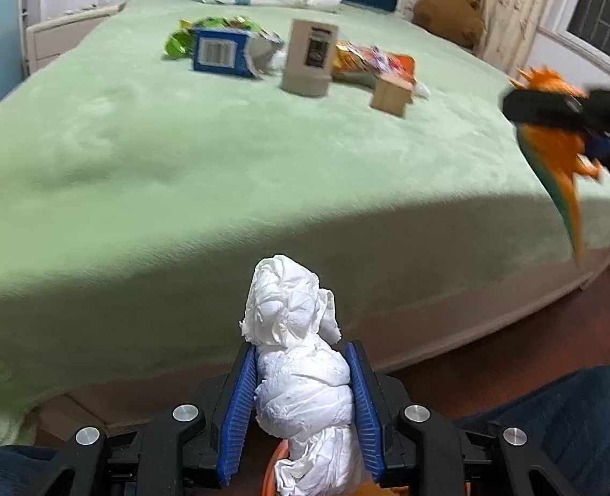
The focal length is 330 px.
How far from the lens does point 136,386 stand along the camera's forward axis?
320 millimetres

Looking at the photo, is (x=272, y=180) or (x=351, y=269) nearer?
(x=272, y=180)

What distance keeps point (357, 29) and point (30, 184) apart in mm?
1045

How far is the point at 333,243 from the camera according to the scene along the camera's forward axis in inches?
8.70

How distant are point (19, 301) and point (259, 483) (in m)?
0.499

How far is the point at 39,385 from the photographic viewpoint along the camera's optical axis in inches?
8.29

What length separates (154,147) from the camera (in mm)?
213

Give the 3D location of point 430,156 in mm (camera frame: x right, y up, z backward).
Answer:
(106, 79, -261)

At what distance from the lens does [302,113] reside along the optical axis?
0.877ft

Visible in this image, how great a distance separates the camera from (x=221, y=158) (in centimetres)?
21.8

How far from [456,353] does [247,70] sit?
2.421ft

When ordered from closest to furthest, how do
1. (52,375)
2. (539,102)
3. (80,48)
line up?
1. (539,102)
2. (52,375)
3. (80,48)

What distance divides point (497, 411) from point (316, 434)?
410 millimetres

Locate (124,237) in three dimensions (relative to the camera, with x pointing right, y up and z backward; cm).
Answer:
(-10.7, 0.8, -17.7)

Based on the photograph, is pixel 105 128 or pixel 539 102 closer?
pixel 539 102

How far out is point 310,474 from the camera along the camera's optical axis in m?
0.079

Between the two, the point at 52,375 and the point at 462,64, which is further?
the point at 462,64

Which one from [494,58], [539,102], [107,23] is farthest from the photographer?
[494,58]

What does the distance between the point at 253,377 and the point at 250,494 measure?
51.4 cm

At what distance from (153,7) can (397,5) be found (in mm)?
1762

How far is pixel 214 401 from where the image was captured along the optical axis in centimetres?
8.1

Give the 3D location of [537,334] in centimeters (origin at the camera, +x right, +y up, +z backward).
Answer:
(71.5, -24.8, -80.9)

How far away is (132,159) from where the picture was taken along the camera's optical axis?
20.6 centimetres
